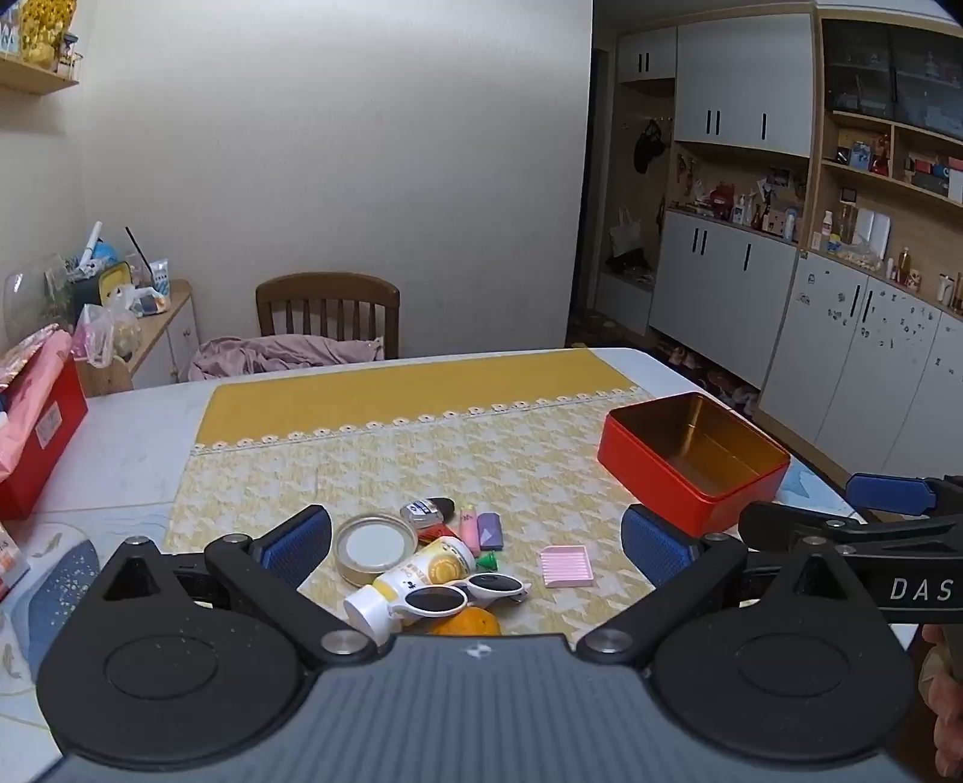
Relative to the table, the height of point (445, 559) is 4.6 cm.
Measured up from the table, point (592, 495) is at 0.0 cm.
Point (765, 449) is 4.8 cm above the table.
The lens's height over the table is 32.0 cm.
